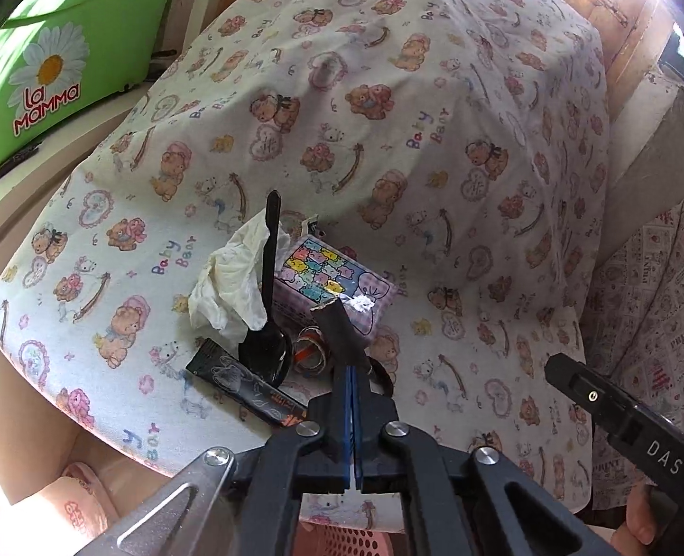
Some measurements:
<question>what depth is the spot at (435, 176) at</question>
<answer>~205 mm.</answer>
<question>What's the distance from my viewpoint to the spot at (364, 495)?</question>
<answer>~126 mm.</answer>
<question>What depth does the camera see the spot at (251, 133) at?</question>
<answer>~190 mm.</answer>
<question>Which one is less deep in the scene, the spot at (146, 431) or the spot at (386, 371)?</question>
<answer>The spot at (146, 431).</answer>
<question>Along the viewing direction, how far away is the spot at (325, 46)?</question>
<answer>~173 mm.</answer>
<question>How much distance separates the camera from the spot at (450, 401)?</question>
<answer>~184 mm.</answer>
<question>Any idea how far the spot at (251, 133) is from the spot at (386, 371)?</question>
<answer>~193 mm.</answer>
